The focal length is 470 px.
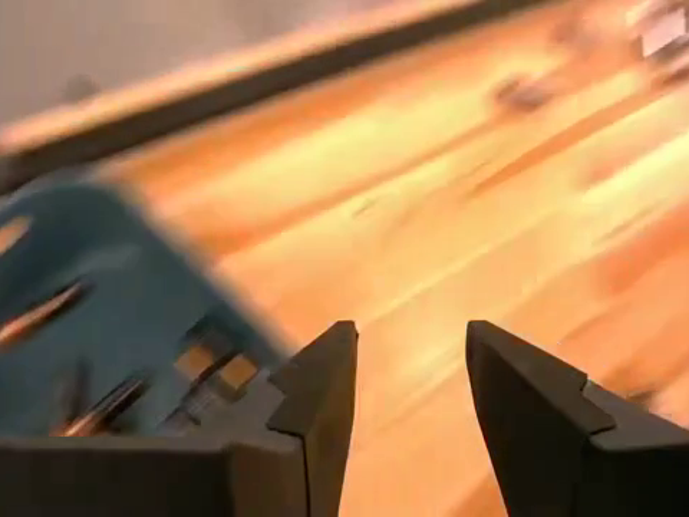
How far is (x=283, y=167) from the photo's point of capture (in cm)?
34.9

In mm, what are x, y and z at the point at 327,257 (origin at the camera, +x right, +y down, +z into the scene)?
(-11, 0, 338)

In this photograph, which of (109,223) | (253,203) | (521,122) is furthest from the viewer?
(521,122)

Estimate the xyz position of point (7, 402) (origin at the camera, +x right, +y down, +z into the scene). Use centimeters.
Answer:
(-18.8, 8.1, 27.0)

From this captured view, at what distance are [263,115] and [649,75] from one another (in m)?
0.402

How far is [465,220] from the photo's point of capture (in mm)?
370

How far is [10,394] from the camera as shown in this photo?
0.272 meters

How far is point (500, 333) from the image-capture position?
9.5cm

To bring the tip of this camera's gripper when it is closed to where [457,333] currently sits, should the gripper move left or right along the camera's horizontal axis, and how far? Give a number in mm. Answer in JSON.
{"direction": "right", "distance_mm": 67}

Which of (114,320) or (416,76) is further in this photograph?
(416,76)

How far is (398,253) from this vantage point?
1.149ft

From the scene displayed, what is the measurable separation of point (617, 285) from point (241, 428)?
0.411 meters

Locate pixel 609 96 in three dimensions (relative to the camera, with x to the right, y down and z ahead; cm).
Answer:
(26.2, -16.0, 44.1)

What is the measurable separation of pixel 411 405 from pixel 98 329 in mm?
207

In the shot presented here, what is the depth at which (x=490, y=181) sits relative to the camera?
0.385 meters

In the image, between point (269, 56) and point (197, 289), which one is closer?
point (197, 289)

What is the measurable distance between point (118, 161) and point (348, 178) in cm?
15.9

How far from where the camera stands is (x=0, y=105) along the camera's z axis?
32.4cm

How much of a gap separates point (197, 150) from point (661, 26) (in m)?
0.500

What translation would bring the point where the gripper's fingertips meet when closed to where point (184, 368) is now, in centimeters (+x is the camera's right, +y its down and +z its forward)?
(-11.6, 4.8, 18.5)

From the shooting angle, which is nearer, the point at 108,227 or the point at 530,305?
the point at 108,227

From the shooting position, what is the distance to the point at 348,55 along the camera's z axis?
381mm

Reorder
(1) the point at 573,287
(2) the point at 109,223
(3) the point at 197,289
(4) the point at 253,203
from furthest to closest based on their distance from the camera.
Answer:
(1) the point at 573,287
(4) the point at 253,203
(3) the point at 197,289
(2) the point at 109,223

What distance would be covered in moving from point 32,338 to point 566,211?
0.402 m

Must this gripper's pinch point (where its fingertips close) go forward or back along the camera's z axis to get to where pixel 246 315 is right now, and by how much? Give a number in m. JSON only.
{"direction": "forward", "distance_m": 0.197}

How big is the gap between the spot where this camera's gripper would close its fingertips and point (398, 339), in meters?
0.228

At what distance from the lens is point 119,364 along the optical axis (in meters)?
0.289
